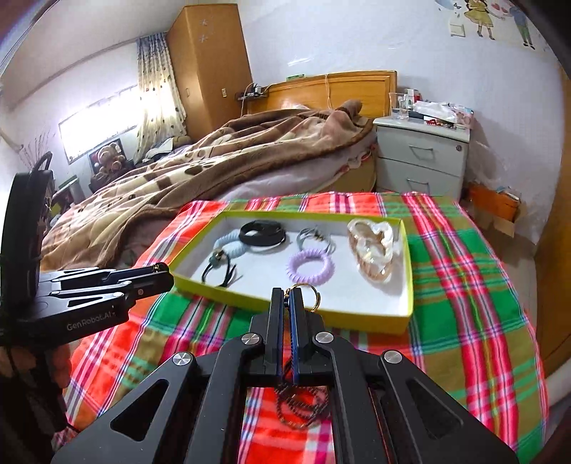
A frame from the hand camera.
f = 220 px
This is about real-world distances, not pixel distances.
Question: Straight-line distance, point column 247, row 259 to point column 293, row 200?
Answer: 6.3 inches

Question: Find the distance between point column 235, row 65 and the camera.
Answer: 62.3 inches

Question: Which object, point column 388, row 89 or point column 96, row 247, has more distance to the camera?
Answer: point column 388, row 89

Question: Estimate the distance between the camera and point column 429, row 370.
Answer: 5.2 inches

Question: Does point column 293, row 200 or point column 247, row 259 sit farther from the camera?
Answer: point column 293, row 200

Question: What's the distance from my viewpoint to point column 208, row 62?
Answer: 56.1 inches

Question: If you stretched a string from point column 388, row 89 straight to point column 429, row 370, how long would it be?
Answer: 50.2 inches

